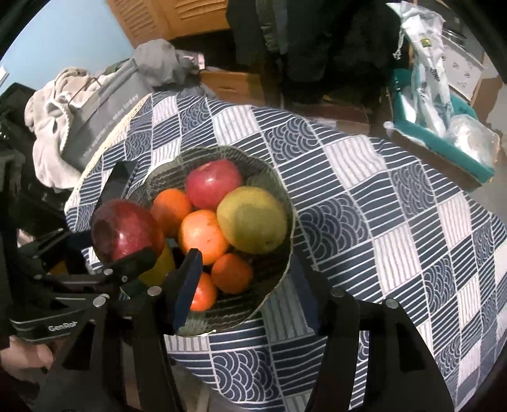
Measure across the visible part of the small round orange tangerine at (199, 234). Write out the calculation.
Actual size ≈ 6.2 cm
Endpoints: (190, 213), (212, 263)
Size in pixels = √((212 − 190)² + (263 − 213)²) = 55 px
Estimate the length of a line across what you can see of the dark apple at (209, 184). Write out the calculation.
Actual size ≈ 6.9 cm
Endpoints: (192, 202), (232, 163)
Size in pixels = √((232 − 192)² + (202 − 163)²) = 56 px
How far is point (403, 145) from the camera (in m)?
0.326
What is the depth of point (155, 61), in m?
0.527
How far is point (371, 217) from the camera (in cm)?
19.5
